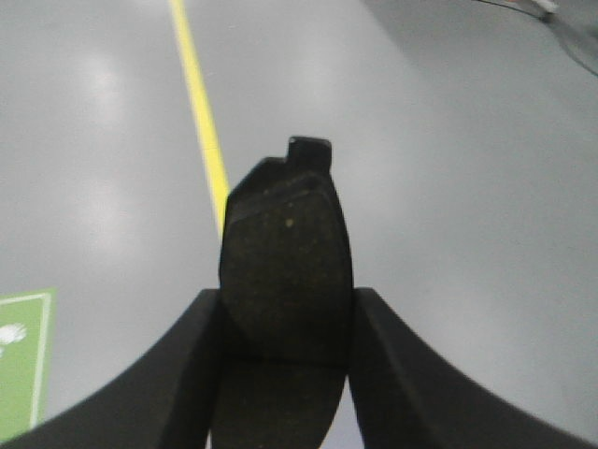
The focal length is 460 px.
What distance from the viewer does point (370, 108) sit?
1.844m

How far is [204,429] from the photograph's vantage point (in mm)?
101

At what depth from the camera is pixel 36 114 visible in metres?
1.715

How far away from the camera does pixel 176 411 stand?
0.076 meters

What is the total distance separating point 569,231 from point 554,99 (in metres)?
0.765

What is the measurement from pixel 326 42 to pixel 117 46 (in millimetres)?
957

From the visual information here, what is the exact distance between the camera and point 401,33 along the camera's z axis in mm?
2312

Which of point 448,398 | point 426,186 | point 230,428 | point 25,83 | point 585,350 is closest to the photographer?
point 448,398

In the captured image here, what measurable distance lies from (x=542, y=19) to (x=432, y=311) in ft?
6.868

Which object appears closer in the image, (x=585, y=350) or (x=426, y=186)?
(x=585, y=350)

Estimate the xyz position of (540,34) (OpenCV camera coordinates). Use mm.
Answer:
(1295, -872, 2362)

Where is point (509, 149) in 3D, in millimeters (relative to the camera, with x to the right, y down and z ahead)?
(823, -206, 1708)

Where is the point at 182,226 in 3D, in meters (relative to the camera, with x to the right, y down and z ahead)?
(-0.307, 0.065, 1.366)

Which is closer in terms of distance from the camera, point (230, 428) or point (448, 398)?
point (448, 398)

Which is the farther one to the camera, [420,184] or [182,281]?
[420,184]

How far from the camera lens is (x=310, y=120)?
1.771m

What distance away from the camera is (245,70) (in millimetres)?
1991

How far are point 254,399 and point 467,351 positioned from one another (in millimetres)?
1165

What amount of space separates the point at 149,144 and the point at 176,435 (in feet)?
5.363

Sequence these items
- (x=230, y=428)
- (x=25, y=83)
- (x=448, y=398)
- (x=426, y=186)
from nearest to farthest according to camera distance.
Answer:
(x=448, y=398) < (x=230, y=428) < (x=426, y=186) < (x=25, y=83)

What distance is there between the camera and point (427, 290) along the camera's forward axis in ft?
4.167

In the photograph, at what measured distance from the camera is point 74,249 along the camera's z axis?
4.258 ft

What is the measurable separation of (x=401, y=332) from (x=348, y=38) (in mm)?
2314
